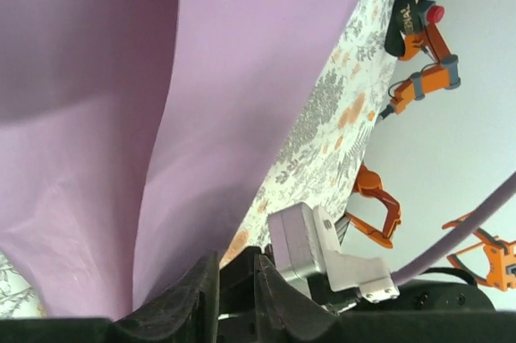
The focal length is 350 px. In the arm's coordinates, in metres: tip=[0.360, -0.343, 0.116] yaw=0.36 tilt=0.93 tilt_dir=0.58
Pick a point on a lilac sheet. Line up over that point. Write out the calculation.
Lilac sheet: pixel (60, 82)
Spot straight below the gripper: (102, 183)
Error right in the picture ~ -0.009 m
Error up in the picture ~ 0.059 m
Picture right, in the arm's axes = (cos(yaw), sin(yaw)) = (cos(0.36), sin(0.36)) = (0.936, 0.352)
Picture up, in the arm's axes = (-sin(yaw), cos(yaw)) = (-0.352, 0.936)
Move = error right * picture right + error up * picture up = -0.009 * (0.936, 0.352) + 0.059 * (-0.352, 0.936) = (-0.029, 0.052) m
Goal = tip + move = (0.360, -0.343) + (-0.029, 0.052) = (0.331, -0.291) m
Distance to move = sqrt((-0.029)**2 + 0.052**2) = 0.060 m
Lined up before the move (within 0.02 m)? 0.060 >= 0.02, so no
